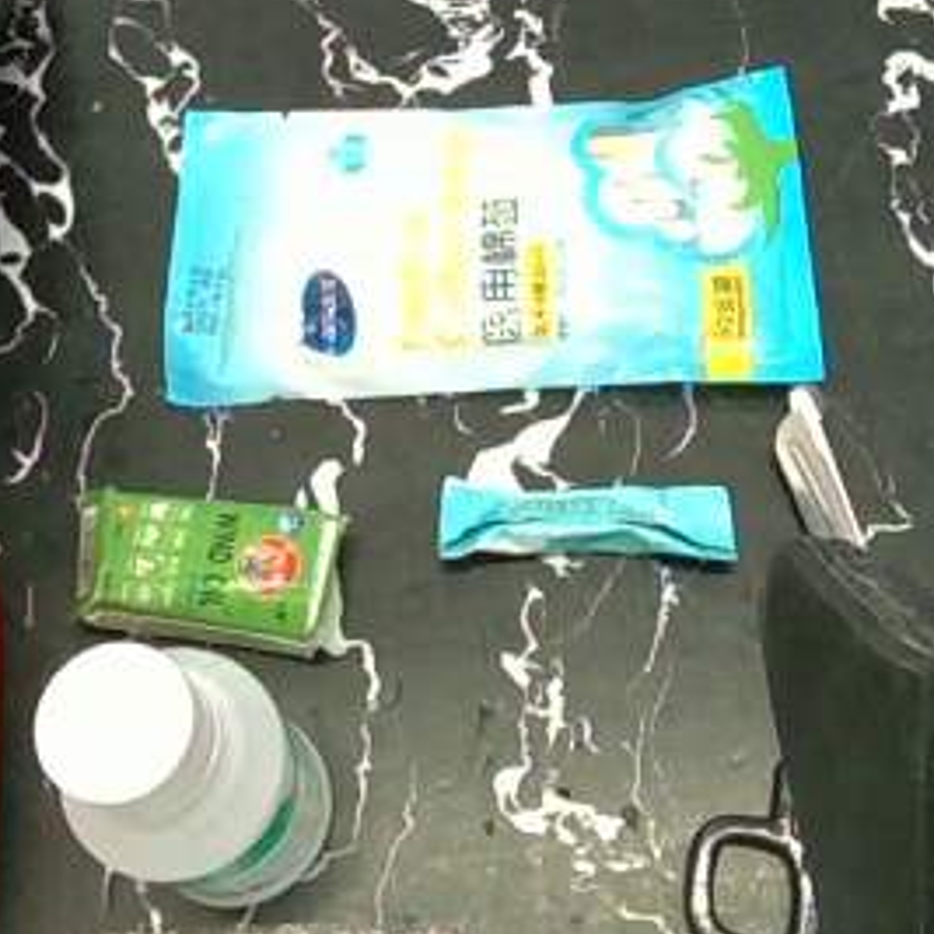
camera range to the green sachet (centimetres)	33.4
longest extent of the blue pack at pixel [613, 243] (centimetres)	17.6
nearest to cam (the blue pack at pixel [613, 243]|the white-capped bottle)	white-capped bottle
